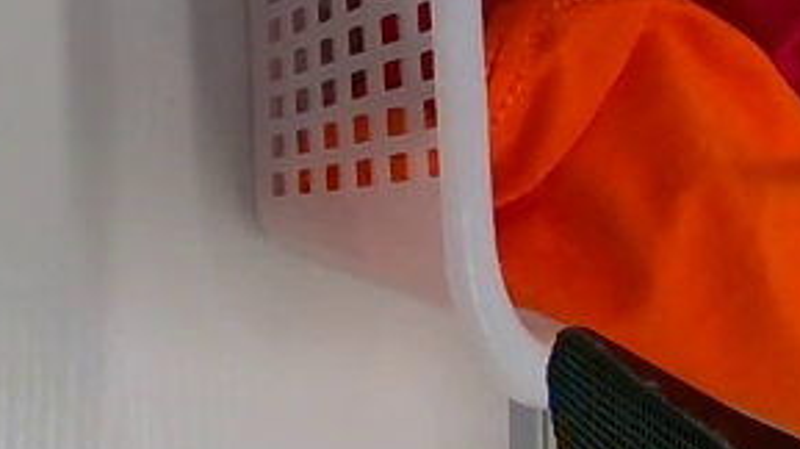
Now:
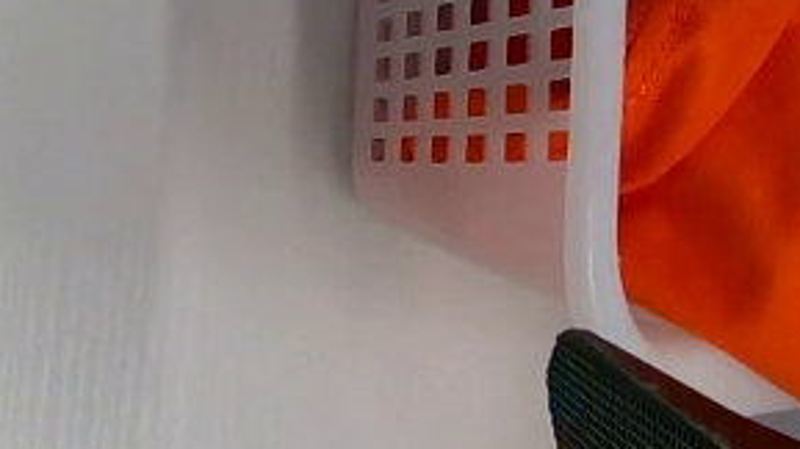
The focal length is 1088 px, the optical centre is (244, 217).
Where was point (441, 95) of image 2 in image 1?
[330, 126]
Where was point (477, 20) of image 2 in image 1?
[354, 51]
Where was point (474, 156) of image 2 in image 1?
[364, 181]
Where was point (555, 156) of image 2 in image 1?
[433, 173]
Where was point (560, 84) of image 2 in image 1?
[431, 103]
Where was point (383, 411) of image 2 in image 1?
[311, 441]
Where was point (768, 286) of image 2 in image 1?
[649, 280]
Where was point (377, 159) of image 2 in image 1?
[279, 193]
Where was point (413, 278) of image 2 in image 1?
[330, 308]
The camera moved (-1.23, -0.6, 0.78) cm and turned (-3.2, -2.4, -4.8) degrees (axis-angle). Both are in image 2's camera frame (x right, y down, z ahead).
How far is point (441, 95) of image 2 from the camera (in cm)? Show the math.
Match in image 1: (330, 126)
Lens distortion: small
With the camera's turn undone = (330, 126) rotated by (3.2, 2.4, 4.8) degrees = (387, 74)
Disparity in x = 387 − 441 = -54 px
Pixels from centre = 387 − 244 = 143 px
Depth = (focal length × move right − pixels from centre × move ahead) ÷ disparity = (1088 × (-1.23) − 143 × 0.78) ÷ (-54) = (-1338.24 − 111.54) ÷ (-54) = -1449.78 ÷ (-54) = 26.8 cm
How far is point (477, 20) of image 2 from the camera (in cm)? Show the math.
Match in image 1: (354, 51)
Lens distortion: small
With the camera's turn undone = (354, 51) rotated by (3.2, 2.4, 4.8) degrees = (418, -1)
Disparity in x = 418 − 477 = -59 px
Pixels from centre = 418 − 244 = 174 px
Depth = (focal length × move right − pixels from centre × move ahead) ÷ disparity = (1088 × (-1.23) − 174 × 0.78) ÷ (-59) = (-1338.24 − 135.72) ÷ (-59) = -1473.96 ÷ (-59) = 25.0 cm
